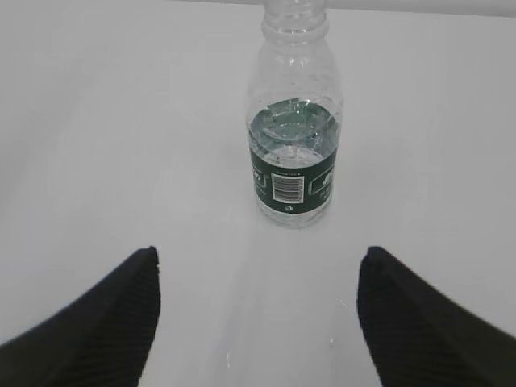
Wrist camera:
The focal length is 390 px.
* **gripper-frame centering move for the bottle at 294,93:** 0.9 inches to the right, then 1.0 inches up.
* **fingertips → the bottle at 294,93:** 4.8 inches.
